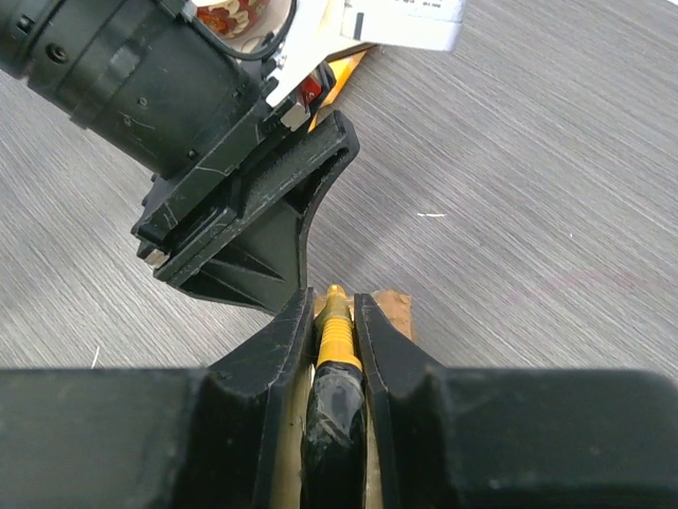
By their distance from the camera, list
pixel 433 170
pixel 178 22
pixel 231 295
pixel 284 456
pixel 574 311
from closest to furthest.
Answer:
pixel 284 456 < pixel 178 22 < pixel 231 295 < pixel 574 311 < pixel 433 170

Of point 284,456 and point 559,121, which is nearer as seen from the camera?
point 284,456

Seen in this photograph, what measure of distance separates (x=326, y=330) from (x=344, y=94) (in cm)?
31.8

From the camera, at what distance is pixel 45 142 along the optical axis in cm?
38.9

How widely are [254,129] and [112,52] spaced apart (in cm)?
4.9

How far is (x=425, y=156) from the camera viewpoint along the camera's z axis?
0.360 metres

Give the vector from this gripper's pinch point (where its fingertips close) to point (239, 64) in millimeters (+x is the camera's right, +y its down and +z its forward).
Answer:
(-38, -95, 18)

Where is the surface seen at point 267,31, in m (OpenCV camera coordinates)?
(-0.069, -0.211, 0.390)

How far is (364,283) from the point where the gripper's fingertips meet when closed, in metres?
0.180

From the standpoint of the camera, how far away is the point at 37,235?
358mm

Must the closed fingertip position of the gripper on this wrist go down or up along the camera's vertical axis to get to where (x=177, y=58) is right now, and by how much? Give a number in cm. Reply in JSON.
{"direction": "up", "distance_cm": 8.4}

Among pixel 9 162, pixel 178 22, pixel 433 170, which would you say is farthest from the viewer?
pixel 9 162

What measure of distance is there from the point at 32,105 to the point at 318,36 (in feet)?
1.346

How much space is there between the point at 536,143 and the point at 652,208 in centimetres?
10.4

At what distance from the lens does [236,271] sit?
7.74 inches

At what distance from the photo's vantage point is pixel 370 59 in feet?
1.299

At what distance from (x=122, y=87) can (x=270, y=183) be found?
5.8 centimetres

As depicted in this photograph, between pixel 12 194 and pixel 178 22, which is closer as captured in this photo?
pixel 178 22

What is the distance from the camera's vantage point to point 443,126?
368mm

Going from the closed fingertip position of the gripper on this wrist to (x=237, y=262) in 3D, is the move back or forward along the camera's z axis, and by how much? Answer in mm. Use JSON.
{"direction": "forward", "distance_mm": 38}

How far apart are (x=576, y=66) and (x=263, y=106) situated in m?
0.367

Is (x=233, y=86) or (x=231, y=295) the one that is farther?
(x=231, y=295)

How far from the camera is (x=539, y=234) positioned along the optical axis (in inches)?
13.07

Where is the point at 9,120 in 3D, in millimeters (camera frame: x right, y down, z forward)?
(-322, -130, 399)

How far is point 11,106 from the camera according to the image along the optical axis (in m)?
0.404

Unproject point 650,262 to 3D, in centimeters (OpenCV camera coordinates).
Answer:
(24.2, 0.6, 32.0)

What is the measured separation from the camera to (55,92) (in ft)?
0.442
